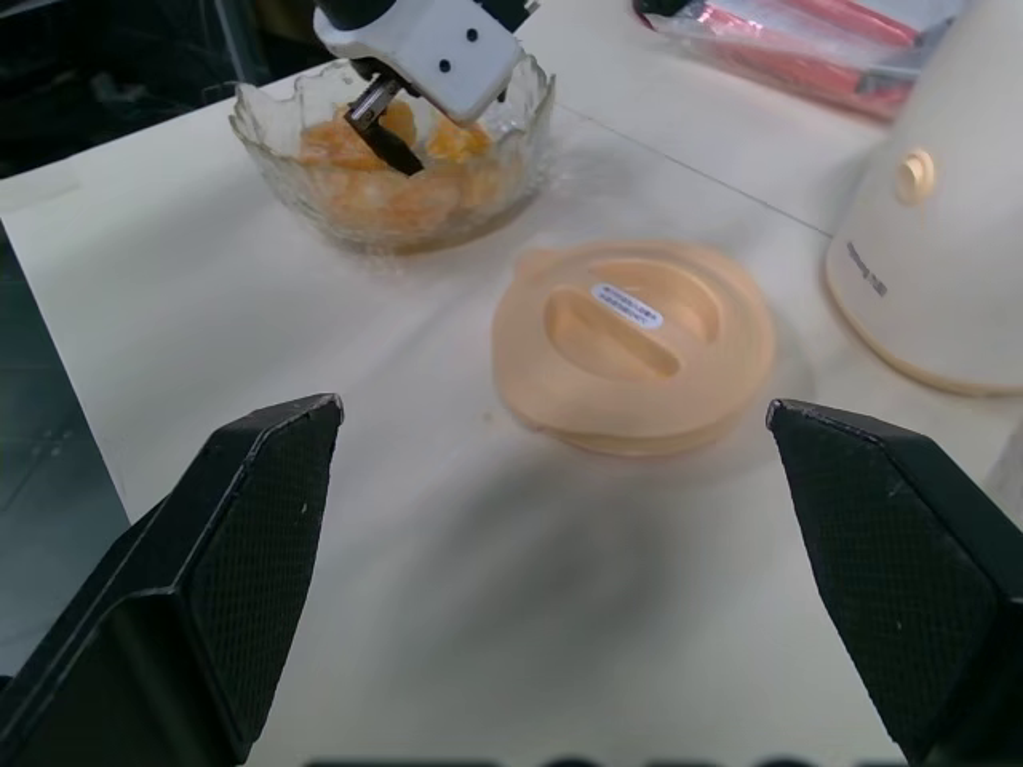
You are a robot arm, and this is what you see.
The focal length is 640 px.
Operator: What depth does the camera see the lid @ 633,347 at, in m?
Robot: 0.292 m
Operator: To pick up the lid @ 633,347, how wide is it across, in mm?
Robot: 128 mm
